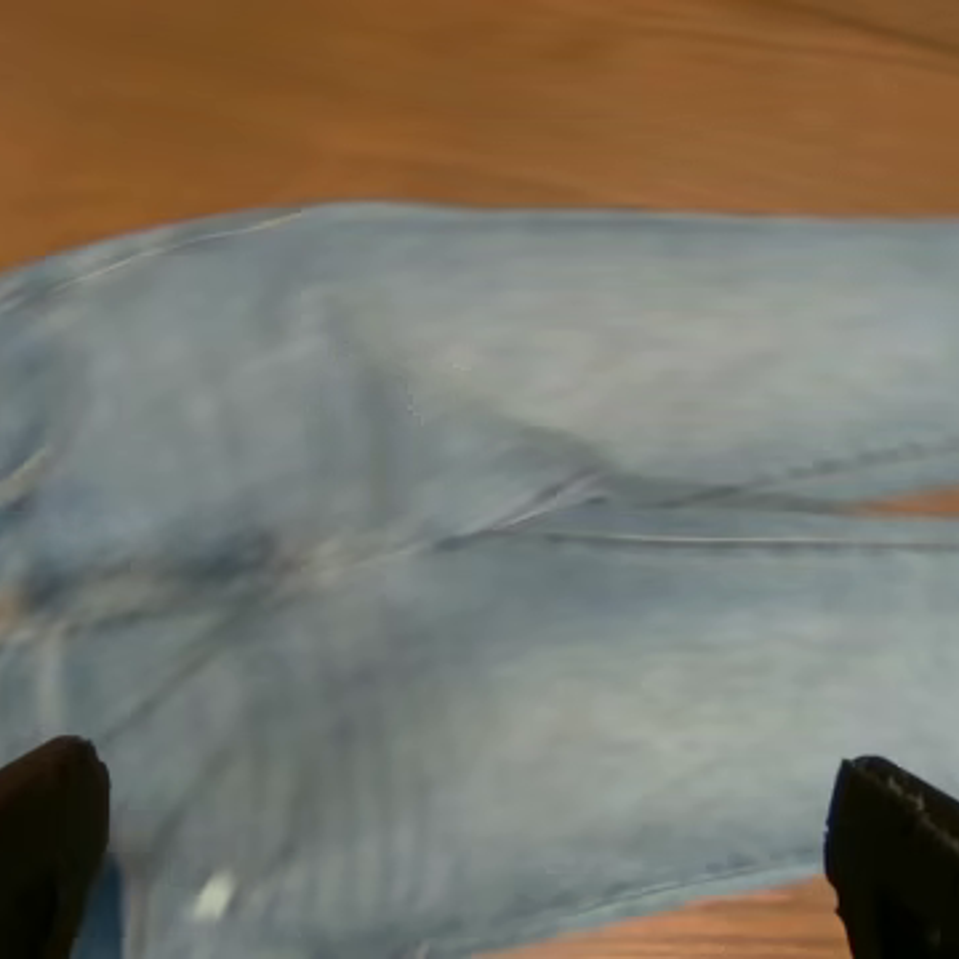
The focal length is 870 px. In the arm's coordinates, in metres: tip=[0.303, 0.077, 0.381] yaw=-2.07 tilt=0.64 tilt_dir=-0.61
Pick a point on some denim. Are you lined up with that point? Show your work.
Denim: at (379, 483)
Going straight down, the gripper lands at: (407, 667)
Offset right in the image ≈ -0.019 m
Offset up in the image ≈ 0.102 m
Image right, in the arm's axes = (cos(yaw), sin(yaw)) = (cos(-2.07), sin(-2.07)) = (-0.479, -0.878)
Image up, in the arm's axes = (-sin(yaw), cos(yaw)) = (0.878, -0.479)
Move = offset right * image right + offset up * image up = -0.019 * (-0.479, -0.878) + 0.102 * (0.878, -0.479) = (0.099, -0.032) m
Goal = tip + move = (0.303, 0.077) + (0.099, -0.032) = (0.402, 0.045) m
Length of the move = sqrt(0.099^2 + (-0.032)^2) = 0.104 m
Lined up (within 0.02 m)? 0.104 >= 0.02, so no
